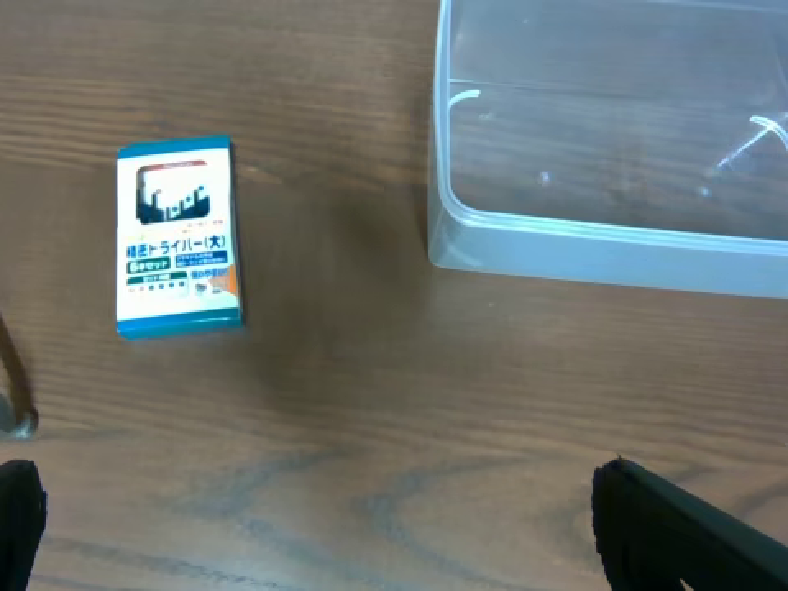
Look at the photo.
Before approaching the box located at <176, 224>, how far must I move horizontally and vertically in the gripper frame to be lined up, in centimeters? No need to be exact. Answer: 10 cm to the left / 4 cm down.
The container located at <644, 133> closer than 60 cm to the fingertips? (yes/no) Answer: Yes.
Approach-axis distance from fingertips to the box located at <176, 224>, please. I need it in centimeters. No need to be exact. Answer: 26 cm.
